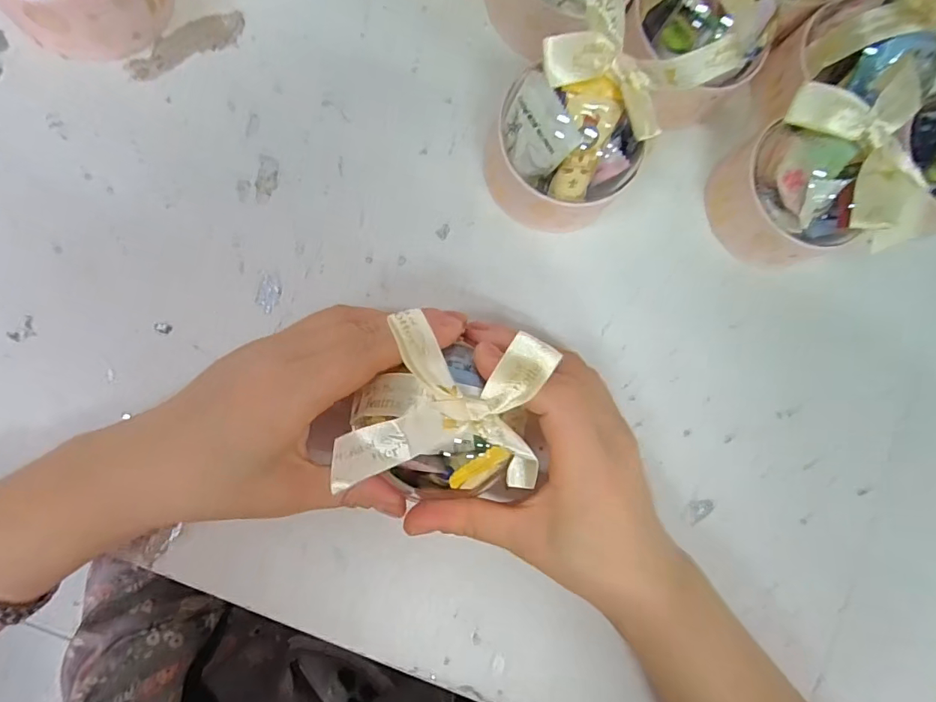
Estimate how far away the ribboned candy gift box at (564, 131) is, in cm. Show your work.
Endpoints: (574, 66), (574, 229)
Physical span ≈ 8.6 cm
Span in pixels = 229 − 66 = 163 px
Focal length ≈ 490 px
Distance from the camera = focal length × physical span / span in pixels = 490 × 8.6 / 163 = 25.9 cm
